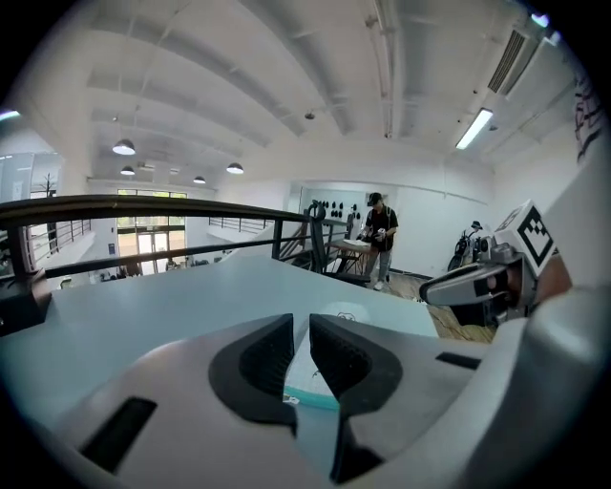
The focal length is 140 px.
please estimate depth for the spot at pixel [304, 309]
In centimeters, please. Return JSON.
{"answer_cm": 37.3}
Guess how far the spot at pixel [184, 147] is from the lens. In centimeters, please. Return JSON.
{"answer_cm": 374.6}
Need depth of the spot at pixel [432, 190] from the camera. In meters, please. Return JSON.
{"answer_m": 2.759}
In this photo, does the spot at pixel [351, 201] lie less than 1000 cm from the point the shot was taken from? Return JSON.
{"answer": true}
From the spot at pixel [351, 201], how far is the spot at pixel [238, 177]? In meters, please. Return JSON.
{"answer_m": 4.980}
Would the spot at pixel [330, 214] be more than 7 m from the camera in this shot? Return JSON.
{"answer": false}
